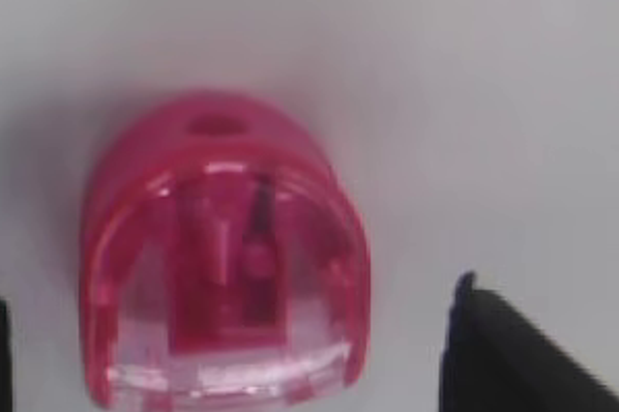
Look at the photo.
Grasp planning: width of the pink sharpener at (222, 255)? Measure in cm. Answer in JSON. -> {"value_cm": 3.5}
